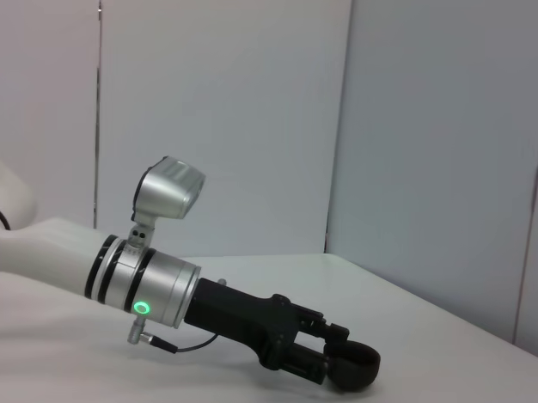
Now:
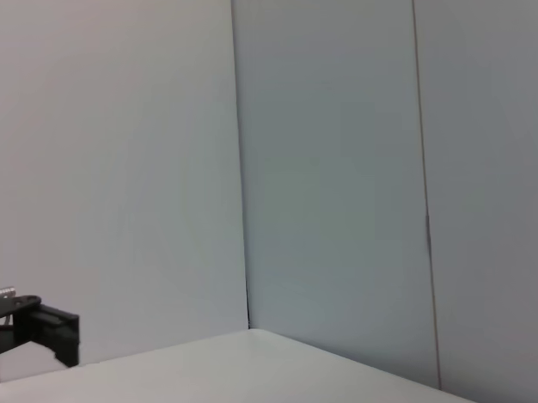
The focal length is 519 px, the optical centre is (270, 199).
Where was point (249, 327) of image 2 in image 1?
[324, 252]
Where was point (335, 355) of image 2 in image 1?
[408, 292]
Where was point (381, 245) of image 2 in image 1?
[479, 192]
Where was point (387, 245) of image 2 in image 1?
[486, 193]
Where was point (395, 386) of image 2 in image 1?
[467, 333]
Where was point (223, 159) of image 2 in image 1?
[325, 80]
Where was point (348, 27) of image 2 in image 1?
out of view
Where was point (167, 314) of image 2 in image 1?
[249, 225]
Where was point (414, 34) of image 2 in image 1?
out of view
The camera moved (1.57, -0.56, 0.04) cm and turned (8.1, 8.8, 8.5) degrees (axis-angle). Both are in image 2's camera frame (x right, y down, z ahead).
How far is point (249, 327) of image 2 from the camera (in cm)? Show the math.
Match in image 1: (324, 252)
Lens distortion: small
With the camera's turn undone = (324, 252) rotated by (-8.1, -8.8, -8.5) degrees = (257, 324)
Parallax in x = 257 - 249 = 8 px, too small to triangulate
Depth ≈ 94.8 cm
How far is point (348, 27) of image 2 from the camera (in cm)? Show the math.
Match in image 1: out of view, so can't triangulate
Depth ≈ 71.0 cm
